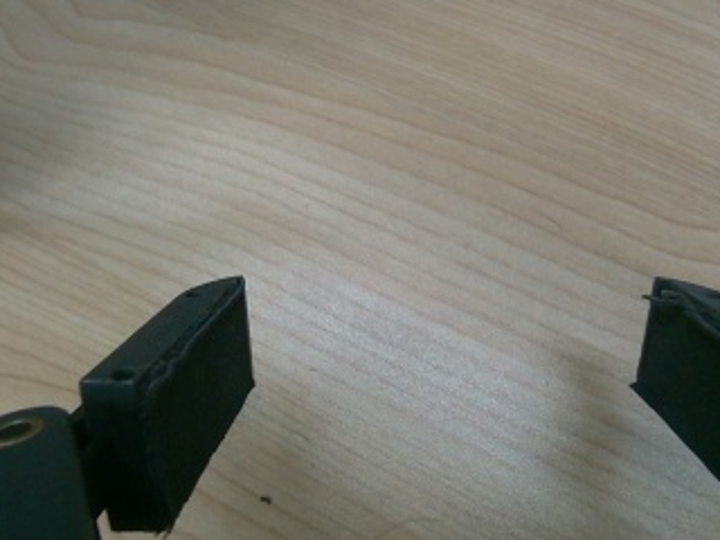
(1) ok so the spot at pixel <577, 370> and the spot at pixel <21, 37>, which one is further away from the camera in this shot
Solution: The spot at pixel <21, 37>
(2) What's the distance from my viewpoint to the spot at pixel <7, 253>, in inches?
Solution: 5.6 inches
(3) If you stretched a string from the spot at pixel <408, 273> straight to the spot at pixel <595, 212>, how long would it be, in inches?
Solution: 2.1 inches
